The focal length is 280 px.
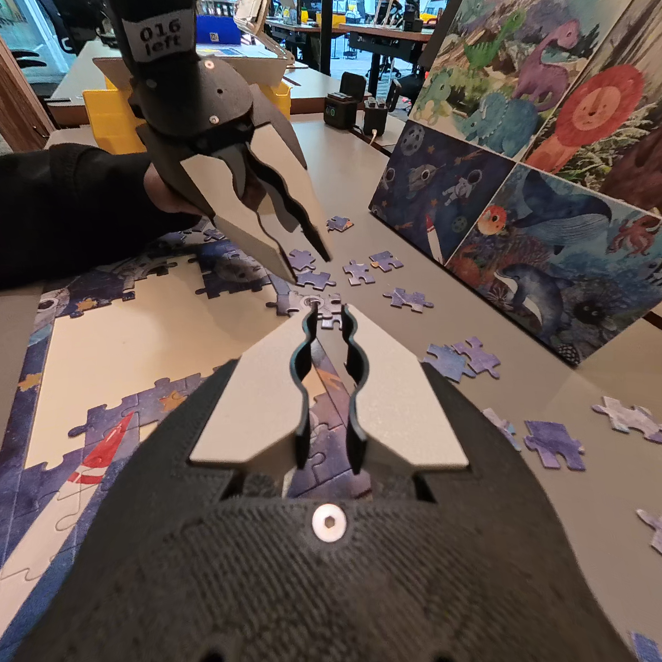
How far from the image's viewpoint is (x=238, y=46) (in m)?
1.50

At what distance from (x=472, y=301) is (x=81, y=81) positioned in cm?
106.8

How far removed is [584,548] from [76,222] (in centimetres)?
44.1

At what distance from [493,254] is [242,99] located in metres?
0.25

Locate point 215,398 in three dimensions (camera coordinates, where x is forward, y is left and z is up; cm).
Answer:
(8.0, 3.3, -1.9)

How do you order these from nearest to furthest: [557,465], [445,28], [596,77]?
[557,465] → [596,77] → [445,28]

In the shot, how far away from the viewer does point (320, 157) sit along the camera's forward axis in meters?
0.53

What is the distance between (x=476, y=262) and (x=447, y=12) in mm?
289

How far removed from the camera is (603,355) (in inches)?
9.63

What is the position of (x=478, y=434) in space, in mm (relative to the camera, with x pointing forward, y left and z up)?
(70, -37, -26)

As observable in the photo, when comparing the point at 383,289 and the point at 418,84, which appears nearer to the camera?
the point at 383,289

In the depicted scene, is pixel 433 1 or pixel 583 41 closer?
pixel 583 41

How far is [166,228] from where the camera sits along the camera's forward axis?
0.929ft

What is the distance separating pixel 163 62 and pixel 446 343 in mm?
286

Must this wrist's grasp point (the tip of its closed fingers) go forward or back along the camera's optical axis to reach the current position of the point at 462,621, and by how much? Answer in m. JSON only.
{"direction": "back", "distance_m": 0.113}

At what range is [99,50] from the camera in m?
1.08

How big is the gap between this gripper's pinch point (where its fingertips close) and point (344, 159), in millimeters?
488

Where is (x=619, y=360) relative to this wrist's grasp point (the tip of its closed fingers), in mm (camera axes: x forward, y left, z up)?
(89, -251, -40)

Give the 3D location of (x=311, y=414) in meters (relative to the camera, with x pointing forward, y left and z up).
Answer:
(0.197, 0.014, -0.059)

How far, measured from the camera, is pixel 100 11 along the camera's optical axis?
102.19 inches

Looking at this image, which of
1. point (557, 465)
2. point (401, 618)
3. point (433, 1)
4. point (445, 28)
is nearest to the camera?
point (401, 618)

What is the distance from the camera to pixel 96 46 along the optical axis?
1.14 m

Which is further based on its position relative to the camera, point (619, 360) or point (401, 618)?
point (619, 360)

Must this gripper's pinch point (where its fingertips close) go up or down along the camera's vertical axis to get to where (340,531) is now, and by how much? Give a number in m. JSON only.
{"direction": "down", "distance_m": 0.051}

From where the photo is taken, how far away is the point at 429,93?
1.013 feet

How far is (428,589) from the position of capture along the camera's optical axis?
4.2 cm

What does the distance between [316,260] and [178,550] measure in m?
0.29
